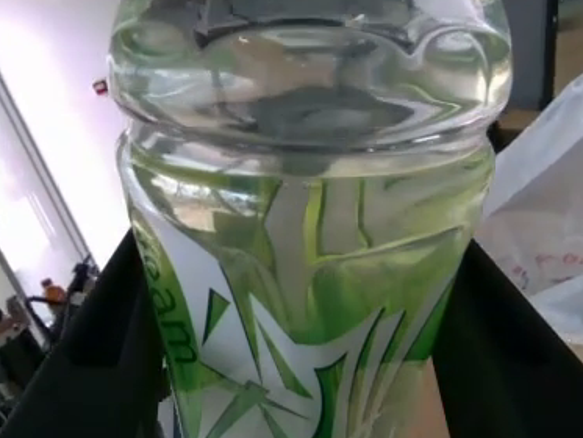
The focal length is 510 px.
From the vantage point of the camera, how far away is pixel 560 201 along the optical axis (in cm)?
54.2

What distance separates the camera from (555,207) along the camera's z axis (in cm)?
54.3

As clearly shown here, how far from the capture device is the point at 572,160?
53.2cm

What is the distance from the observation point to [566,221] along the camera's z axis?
52.2cm
